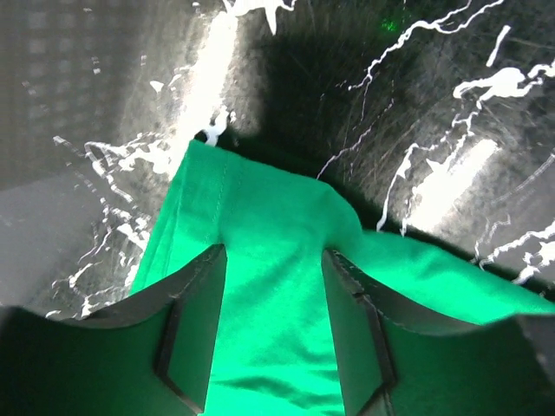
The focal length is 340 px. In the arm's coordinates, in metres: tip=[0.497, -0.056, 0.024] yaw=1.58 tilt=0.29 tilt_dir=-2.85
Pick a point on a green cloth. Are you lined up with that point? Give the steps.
Green cloth: at (274, 217)
Where the gripper would land: (274, 252)
Error right in the picture ≈ 0.000 m
Error up in the picture ≈ 0.019 m
Picture right, in the arm's axes = (cos(yaw), sin(yaw)) = (cos(1.58), sin(1.58)) = (-0.009, 1.000)
Picture up, in the arm's axes = (-sin(yaw), cos(yaw)) = (-1.000, -0.009)
Move = error right × picture right + error up × picture up = 0.000 × (-0.009, 1.000) + 0.019 × (-1.000, -0.009) = (-0.019, 0.000) m
Goal = tip + move = (0.497, -0.056) + (-0.019, 0.000) = (0.478, -0.056) m
Distance to move = √((-0.019)² + 0.000²) = 0.019 m
Lined up (within 0.02 m)? 0.019 < 0.02, so yes
